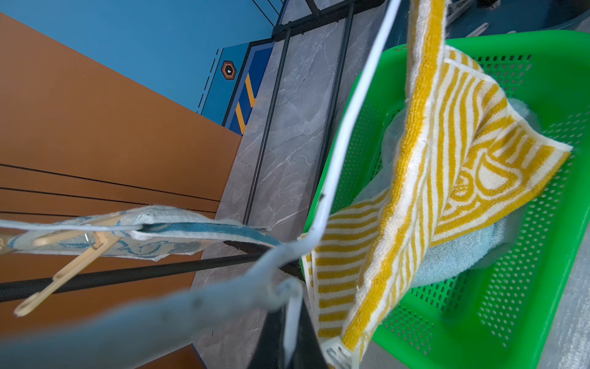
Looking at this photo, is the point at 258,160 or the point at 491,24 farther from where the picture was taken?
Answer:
In terms of distance to the camera, between the point at 258,160 and the point at 491,24 the larger belongs to the point at 258,160.
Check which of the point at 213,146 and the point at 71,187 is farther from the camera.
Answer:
Between the point at 213,146 and the point at 71,187, the object deeper in the scene is the point at 213,146.
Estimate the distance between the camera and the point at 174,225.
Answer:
The point at 174,225 lies at roughly 17.5 cm from the camera.
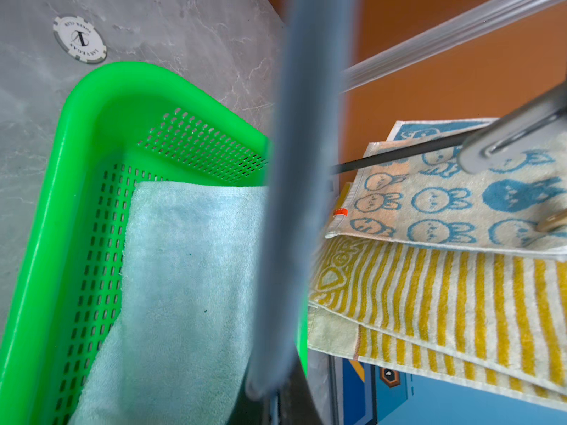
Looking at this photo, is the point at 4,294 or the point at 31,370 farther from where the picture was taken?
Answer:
In terms of distance to the camera, between the point at 4,294 and the point at 31,370 the larger belongs to the point at 4,294.
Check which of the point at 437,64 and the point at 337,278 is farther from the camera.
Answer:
Between the point at 437,64 and the point at 337,278, the object deeper in the scene is the point at 437,64.
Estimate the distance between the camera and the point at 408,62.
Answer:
The point at 408,62 lies at roughly 65.9 cm from the camera.
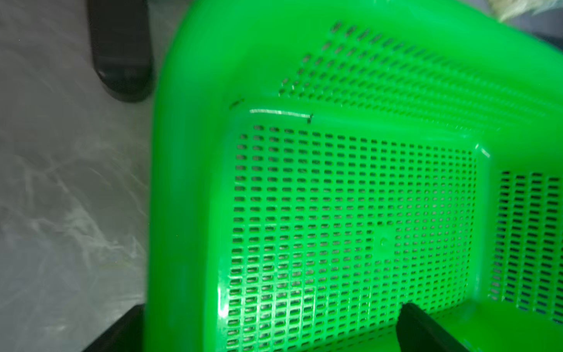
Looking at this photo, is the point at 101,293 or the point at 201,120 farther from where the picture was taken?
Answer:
In terms of distance to the camera, between the point at 101,293 and the point at 201,120 the larger belongs to the point at 101,293.
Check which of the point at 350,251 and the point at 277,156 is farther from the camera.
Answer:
Between the point at 350,251 and the point at 277,156, the object deeper in the scene is the point at 350,251.
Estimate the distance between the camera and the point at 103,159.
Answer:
The point at 103,159 lies at roughly 14.4 cm from the camera.
